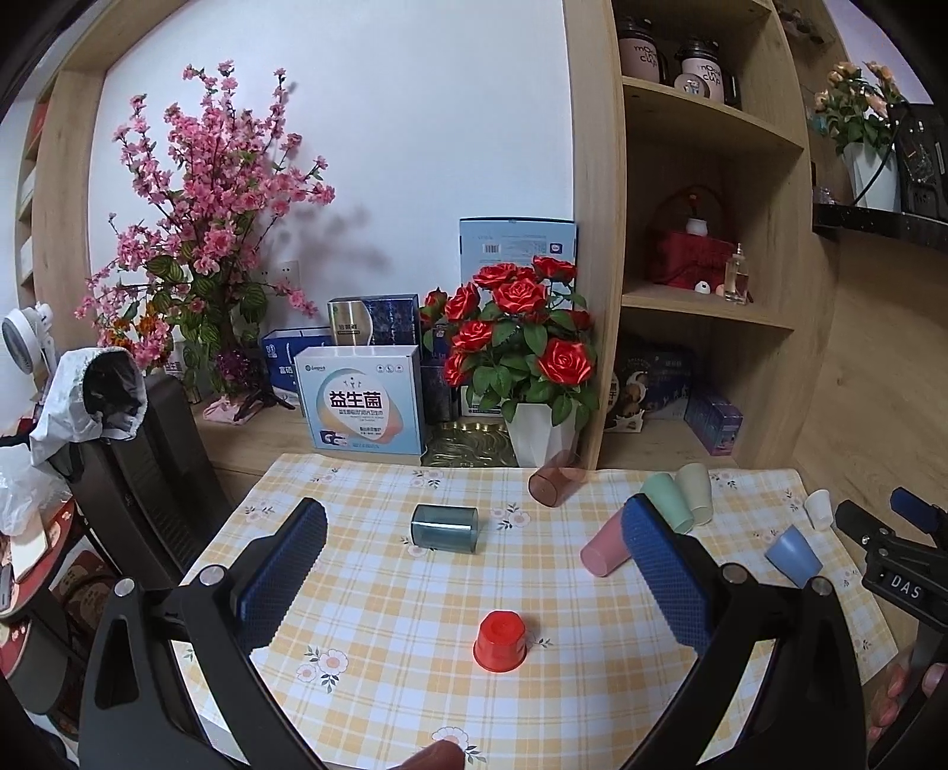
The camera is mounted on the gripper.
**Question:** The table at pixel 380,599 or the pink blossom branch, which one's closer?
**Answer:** Of the two, the pink blossom branch and the table, the one nearest the camera is the table.

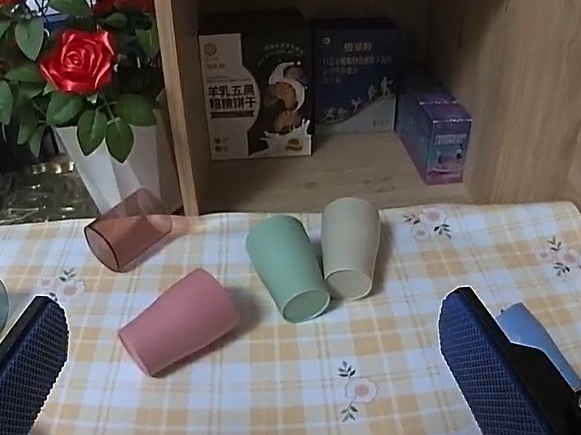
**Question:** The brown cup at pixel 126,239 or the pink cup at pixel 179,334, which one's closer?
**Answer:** Of the two, the pink cup at pixel 179,334 and the brown cup at pixel 126,239, the one nearest the camera is the pink cup.

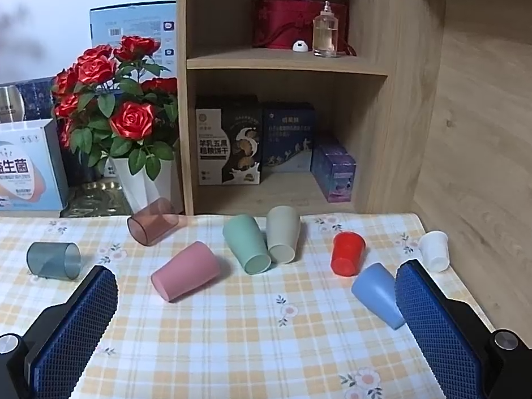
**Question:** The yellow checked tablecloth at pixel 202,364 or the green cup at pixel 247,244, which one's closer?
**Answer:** Of the two, the green cup at pixel 247,244 and the yellow checked tablecloth, the one nearest the camera is the yellow checked tablecloth.

